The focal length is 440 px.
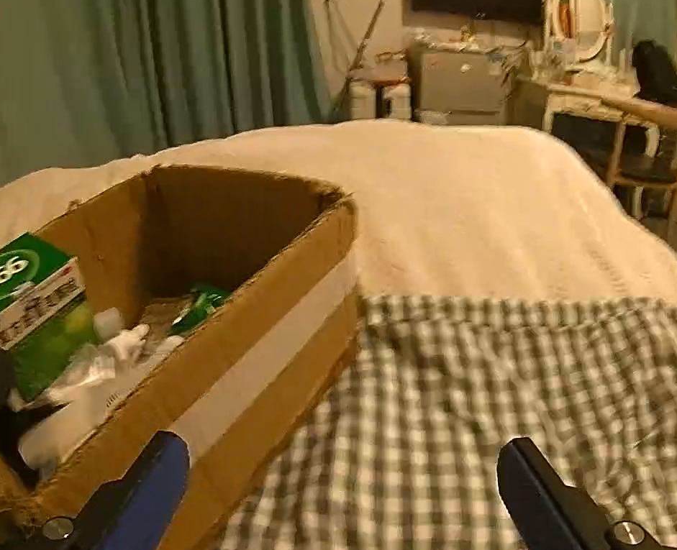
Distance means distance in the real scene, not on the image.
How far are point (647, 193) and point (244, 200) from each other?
2.61m

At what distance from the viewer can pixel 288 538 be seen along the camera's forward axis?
23.7cm

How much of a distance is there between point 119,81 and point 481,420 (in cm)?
221.4

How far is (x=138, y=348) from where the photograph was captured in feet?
1.09

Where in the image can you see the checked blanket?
(490, 447)

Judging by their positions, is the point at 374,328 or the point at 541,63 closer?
the point at 374,328

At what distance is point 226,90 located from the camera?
7.643 ft

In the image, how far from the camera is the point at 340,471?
27.5cm

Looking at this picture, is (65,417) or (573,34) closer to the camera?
(65,417)

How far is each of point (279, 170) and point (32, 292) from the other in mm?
400

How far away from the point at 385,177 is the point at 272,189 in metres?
0.27

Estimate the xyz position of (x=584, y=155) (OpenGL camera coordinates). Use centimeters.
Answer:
(113.5, 58.1, -179.2)

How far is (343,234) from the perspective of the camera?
29.4cm

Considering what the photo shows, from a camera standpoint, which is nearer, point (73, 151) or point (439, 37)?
point (73, 151)

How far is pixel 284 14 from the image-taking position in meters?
2.06

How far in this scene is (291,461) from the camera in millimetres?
294

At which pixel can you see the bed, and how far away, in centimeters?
(454, 195), 55.4 centimeters

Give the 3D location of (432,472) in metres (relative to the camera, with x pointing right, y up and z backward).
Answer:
(0.064, -0.133, -0.274)

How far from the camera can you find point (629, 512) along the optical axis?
0.720 ft
